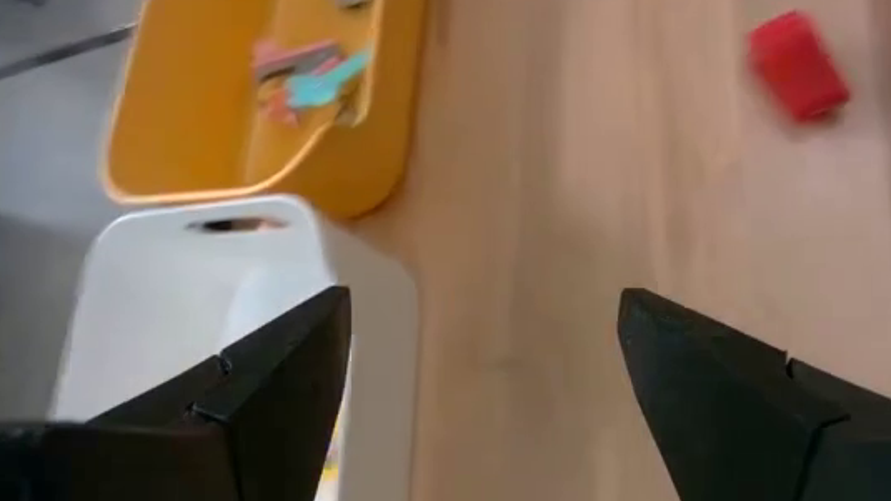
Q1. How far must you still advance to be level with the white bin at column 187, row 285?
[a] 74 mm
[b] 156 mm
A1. b

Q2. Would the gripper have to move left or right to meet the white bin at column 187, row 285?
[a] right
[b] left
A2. b

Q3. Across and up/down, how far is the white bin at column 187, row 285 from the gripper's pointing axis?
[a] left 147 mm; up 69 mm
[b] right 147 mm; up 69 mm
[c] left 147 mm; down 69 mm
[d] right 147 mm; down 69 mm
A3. c

